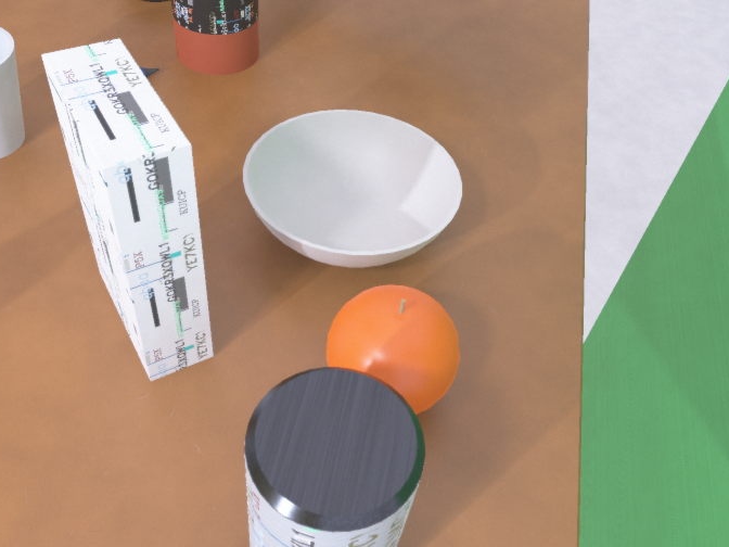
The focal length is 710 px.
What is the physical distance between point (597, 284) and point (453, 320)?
1.263 meters

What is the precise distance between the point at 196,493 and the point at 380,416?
0.140 m

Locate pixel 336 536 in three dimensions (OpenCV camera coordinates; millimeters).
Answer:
(-11, 100, 271)

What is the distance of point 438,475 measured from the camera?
15.81 inches

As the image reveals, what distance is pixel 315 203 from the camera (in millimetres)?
535

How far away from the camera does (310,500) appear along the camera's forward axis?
0.885 feet

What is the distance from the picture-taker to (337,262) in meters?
0.458

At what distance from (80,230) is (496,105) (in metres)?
0.375

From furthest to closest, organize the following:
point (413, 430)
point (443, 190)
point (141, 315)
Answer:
point (443, 190) → point (141, 315) → point (413, 430)

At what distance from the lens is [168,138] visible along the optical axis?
31.8cm

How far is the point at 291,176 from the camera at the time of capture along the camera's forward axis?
53.5 cm

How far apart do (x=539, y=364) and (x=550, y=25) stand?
1.465 ft

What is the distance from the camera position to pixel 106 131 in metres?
0.317

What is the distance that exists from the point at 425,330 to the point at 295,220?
17.4 cm

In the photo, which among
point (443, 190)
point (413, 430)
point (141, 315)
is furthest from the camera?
point (443, 190)

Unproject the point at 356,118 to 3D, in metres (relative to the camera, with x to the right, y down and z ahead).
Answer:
(-0.006, -0.118, 0.546)

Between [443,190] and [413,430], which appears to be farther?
[443,190]

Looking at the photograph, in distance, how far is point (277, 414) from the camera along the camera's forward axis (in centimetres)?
29.3

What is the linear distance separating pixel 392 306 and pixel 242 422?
0.112 m

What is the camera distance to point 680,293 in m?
0.943

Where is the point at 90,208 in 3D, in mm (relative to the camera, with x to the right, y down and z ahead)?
(-152, -36, 393)
